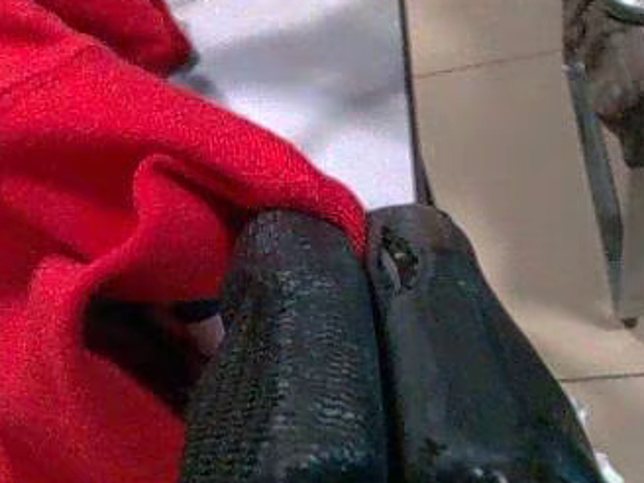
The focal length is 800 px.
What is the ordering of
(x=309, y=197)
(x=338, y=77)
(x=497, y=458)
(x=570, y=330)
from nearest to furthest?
(x=497, y=458)
(x=309, y=197)
(x=338, y=77)
(x=570, y=330)

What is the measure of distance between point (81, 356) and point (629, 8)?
69.5cm

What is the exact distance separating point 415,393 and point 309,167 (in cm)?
3.4

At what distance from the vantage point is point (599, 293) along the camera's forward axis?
1000 mm

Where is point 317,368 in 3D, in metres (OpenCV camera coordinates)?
(0.000, 0.010, 0.064)

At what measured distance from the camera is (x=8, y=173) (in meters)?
0.11

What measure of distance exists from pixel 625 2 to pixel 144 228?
69.6 cm

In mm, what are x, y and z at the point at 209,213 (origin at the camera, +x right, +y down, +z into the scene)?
(-14, -3, 96)

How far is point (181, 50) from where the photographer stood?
12.91 inches

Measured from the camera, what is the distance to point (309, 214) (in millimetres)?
87

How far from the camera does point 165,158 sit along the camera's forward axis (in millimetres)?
96

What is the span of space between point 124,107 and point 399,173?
18.6 centimetres

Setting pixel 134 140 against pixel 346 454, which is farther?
pixel 134 140

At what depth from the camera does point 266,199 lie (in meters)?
0.09

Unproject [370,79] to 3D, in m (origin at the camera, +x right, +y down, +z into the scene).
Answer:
(0.018, -0.063, 0.310)

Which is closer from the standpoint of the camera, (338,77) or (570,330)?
(338,77)

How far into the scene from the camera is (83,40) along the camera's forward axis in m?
0.11

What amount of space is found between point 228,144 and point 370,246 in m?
0.02

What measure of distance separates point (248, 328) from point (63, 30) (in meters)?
0.07

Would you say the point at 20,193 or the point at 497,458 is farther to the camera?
the point at 20,193

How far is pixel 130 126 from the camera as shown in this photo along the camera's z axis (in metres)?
0.10

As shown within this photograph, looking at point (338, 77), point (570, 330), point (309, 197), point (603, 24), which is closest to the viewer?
point (309, 197)

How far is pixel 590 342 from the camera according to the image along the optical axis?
0.97 metres
